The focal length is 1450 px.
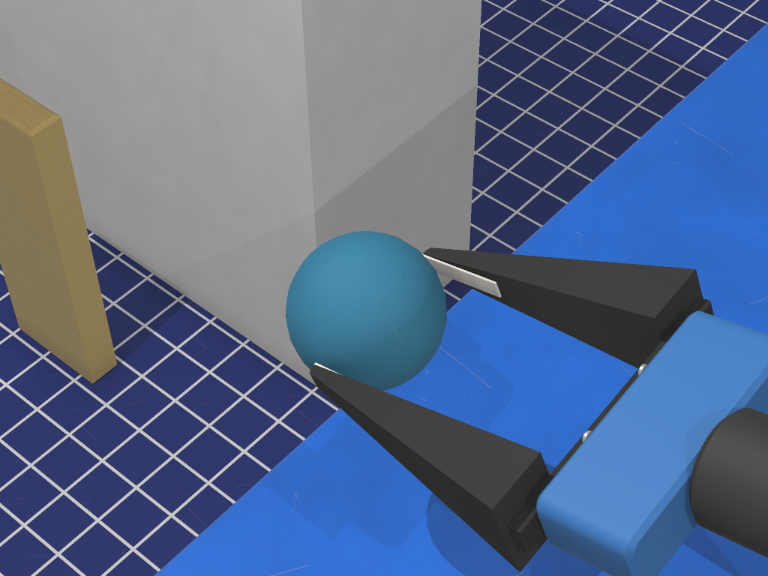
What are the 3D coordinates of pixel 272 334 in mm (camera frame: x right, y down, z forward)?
(-128, 53, 1666)

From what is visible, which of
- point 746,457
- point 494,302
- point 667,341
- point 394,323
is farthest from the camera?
point 494,302

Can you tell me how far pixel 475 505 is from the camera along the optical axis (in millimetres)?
496

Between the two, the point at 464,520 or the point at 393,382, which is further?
the point at 393,382

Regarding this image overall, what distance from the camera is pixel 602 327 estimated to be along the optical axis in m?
0.548

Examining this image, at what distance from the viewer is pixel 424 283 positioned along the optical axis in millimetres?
579

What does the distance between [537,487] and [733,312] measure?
11.45 inches

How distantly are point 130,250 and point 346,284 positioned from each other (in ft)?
4.150

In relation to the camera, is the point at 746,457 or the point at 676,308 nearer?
the point at 746,457

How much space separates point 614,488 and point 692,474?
0.084ft

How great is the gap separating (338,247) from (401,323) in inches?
1.62

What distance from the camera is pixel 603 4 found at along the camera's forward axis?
216.4 centimetres

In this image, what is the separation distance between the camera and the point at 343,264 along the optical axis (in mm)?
573

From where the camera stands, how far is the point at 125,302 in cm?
176.4

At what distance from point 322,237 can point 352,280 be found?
3.017 feet

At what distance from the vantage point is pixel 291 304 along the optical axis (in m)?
0.585

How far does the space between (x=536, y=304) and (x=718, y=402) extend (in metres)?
0.103

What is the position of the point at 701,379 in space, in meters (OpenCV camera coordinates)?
(0.109, 0.032, 0.498)

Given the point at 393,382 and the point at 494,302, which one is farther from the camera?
the point at 494,302

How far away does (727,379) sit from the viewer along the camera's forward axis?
0.495m

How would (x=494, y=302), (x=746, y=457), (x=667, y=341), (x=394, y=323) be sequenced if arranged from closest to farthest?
(x=746, y=457) → (x=667, y=341) → (x=394, y=323) → (x=494, y=302)

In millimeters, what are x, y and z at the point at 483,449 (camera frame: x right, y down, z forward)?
(35, 56, 504)

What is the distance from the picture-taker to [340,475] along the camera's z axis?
26.91 inches
